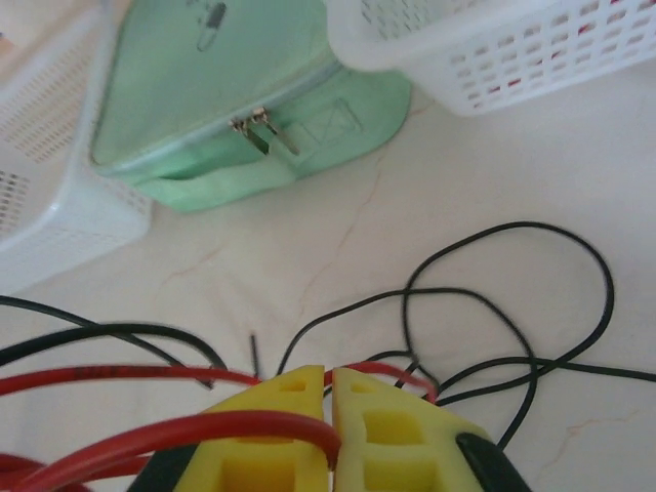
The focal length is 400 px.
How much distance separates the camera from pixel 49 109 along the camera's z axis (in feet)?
1.663

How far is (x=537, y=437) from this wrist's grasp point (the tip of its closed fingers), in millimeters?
142

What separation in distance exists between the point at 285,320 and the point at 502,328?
0.141 metres

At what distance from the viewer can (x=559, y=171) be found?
0.219 m

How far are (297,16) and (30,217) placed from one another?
51.6 centimetres

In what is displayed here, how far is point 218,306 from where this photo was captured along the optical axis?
0.318 m

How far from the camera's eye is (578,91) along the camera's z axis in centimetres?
22.8

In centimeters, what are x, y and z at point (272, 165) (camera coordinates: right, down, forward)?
(-3.6, -5.3, 26.8)

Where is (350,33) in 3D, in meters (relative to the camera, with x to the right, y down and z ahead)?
(0.011, -0.101, 0.190)

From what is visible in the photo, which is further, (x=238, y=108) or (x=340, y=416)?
(x=238, y=108)

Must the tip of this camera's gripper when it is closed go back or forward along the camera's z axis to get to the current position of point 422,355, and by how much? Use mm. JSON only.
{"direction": "forward", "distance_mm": 130}

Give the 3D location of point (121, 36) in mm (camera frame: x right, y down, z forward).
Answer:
(-191, -196, 373)

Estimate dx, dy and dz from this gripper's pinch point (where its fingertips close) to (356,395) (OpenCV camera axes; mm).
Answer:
(5, -5, -16)

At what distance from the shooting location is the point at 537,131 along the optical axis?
23.3cm

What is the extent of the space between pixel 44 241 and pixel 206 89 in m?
0.199

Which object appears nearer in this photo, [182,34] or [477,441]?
[477,441]

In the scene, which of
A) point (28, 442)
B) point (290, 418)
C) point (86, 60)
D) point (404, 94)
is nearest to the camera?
point (290, 418)

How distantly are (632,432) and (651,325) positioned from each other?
46 millimetres

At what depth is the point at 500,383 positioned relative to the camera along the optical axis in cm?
19.9

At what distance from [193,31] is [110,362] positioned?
295 mm

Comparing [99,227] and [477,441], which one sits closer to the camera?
[477,441]

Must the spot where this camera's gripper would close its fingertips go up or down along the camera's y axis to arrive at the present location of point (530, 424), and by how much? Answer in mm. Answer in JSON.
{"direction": "down", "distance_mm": 50}

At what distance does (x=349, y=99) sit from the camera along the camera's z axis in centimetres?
24.3

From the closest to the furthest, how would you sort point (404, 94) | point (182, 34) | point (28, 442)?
1. point (404, 94)
2. point (182, 34)
3. point (28, 442)

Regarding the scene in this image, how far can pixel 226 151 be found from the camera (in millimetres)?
273

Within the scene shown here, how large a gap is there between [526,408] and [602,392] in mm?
33

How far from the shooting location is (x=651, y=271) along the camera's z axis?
0.600 ft
